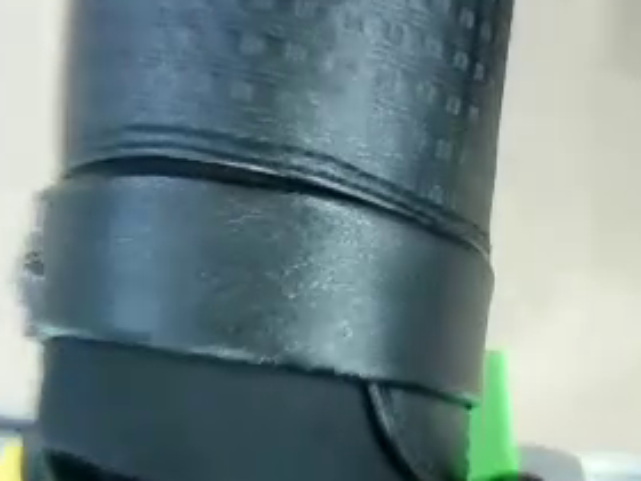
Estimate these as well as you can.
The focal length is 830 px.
**quick check: the surface at x=488, y=143 or the surface at x=578, y=58 closer to cam?**
the surface at x=488, y=143

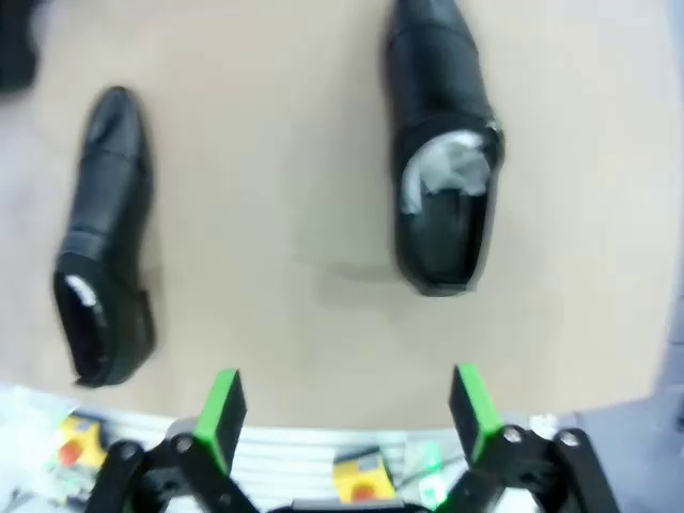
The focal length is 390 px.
**quick check: the surface at x=288, y=394 or the surface at x=63, y=276 closer to cam?**
the surface at x=63, y=276

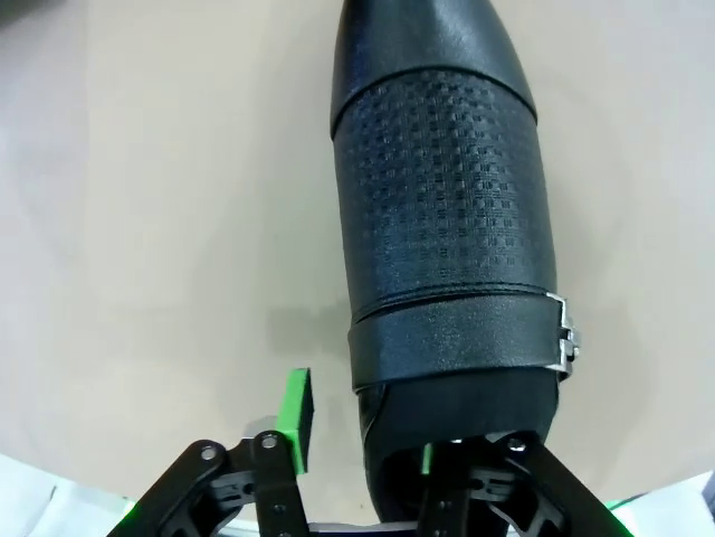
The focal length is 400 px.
**quick check: the surface at x=311, y=73 or the surface at x=267, y=253 closer to cam?**
the surface at x=311, y=73

